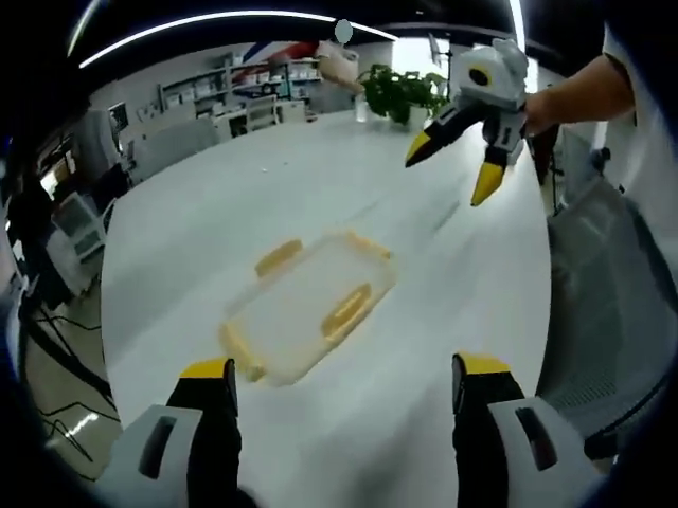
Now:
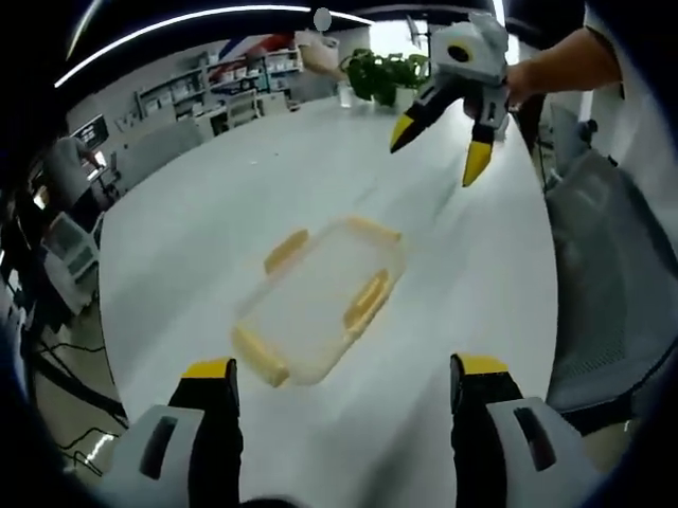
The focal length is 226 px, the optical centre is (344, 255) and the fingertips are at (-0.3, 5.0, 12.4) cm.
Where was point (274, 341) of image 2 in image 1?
[257, 341]
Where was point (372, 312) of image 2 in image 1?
[351, 324]
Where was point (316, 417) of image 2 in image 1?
[286, 415]
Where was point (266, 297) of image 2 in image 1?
[255, 300]
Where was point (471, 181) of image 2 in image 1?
[480, 201]
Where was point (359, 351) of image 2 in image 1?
[336, 359]
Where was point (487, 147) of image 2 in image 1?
[499, 169]
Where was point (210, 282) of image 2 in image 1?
[205, 279]
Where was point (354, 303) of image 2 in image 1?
[332, 314]
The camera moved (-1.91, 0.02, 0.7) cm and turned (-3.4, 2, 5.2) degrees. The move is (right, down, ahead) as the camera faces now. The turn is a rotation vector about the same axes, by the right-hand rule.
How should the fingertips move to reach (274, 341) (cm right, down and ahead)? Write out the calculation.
Same point in image 1: (257, 341)
Lens distortion: too large to triangulate
Depth ≈ 18.7 cm
Right of the camera ≈ -6.4 cm
Down from the camera ≈ 7.9 cm
Offset = (right, down, depth) - fingertips = (-6.4, 7.9, 18.7) - (-0.3, 5.0, 12.4) = (-6.1, 2.9, 6.3) cm
Is that point where the fingertips would close? no
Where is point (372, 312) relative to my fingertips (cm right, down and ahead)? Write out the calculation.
Same point in image 1: (351, 324)
Lens distortion: small
With the camera's turn undone = (351, 324) rotated by (3.4, -2, -5.2) degrees = (349, 309)
Disparity in x = 349 - 372 = -23 px
Pixels from centre = 349 - 344 = 5 px
Depth = (focal length * move right - pixels from centre * move ahead) / disparity = (226 * (-1.91) - 5 * 0.7) / (-23) = (-431.66 - 3.5) / (-23) = -435.16 / (-23) = 18.9 cm
Right of the camera ≈ 2.4 cm
Down from the camera ≈ 5.0 cm
Offset = (right, down, depth) - fingertips = (2.4, 5.0, 18.9) - (-0.3, 5.0, 12.4) = (2.7, 0.0, 6.5) cm
Is that point where the fingertips would close? no
